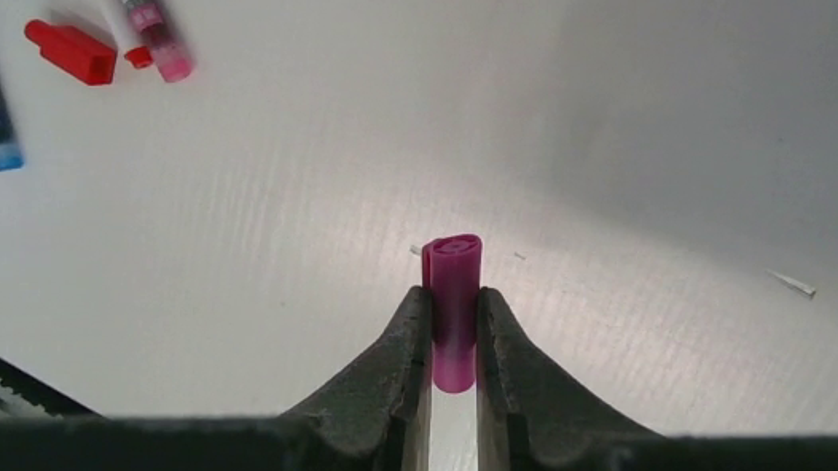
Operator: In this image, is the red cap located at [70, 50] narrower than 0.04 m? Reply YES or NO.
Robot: YES
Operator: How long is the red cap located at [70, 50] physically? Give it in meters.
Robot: 0.035
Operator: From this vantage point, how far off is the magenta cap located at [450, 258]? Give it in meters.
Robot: 0.133
